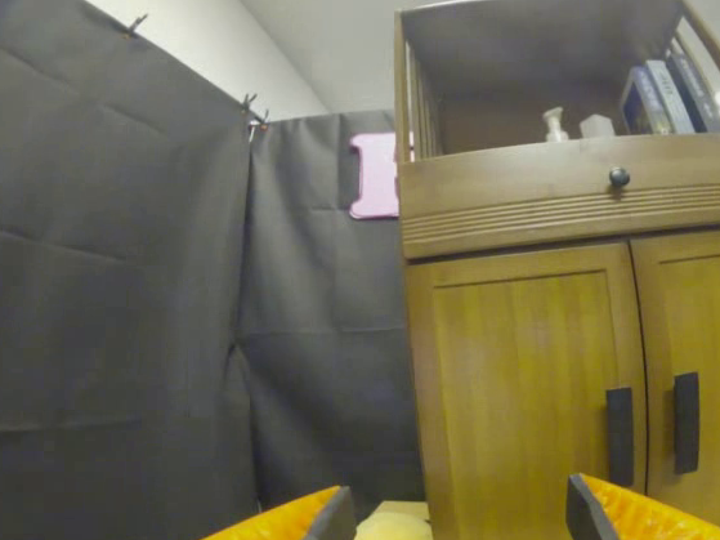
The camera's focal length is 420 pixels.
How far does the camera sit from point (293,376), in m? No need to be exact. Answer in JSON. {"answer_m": 0.51}
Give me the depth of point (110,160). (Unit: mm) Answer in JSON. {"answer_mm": 410}
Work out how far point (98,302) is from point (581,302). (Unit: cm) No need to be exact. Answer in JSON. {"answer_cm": 45}
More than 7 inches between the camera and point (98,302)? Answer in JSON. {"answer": true}
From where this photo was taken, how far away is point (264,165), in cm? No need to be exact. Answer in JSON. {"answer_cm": 59}
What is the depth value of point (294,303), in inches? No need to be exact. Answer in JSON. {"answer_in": 21}
